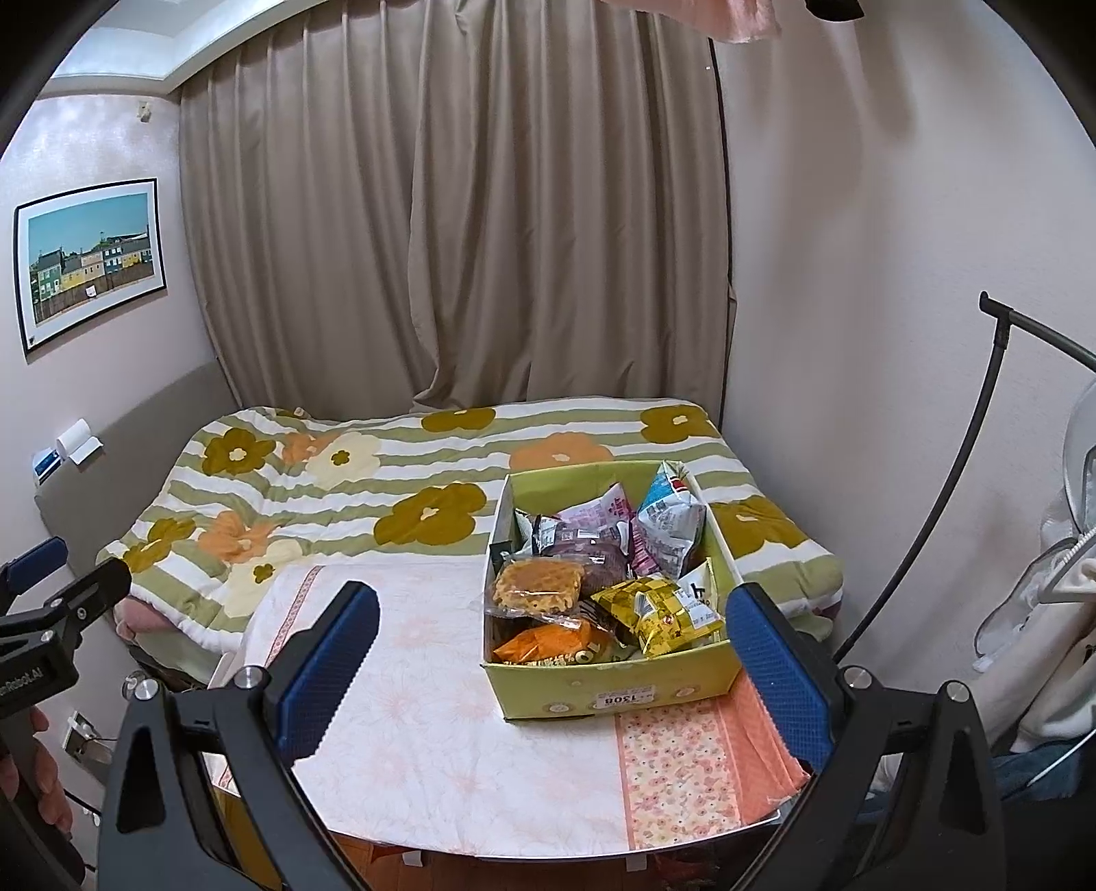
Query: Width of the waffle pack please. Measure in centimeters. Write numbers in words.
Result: Eight centimetres
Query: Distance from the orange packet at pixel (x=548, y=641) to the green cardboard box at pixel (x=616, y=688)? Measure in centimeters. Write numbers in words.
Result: Eight centimetres
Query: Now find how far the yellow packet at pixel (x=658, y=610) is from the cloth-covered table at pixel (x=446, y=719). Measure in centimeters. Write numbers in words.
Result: Twenty-six centimetres
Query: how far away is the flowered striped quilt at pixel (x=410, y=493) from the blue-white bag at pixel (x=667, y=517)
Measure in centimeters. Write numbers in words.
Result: Eighty-four centimetres
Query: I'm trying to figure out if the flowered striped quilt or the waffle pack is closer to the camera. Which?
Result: The waffle pack
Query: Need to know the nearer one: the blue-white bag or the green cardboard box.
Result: The green cardboard box
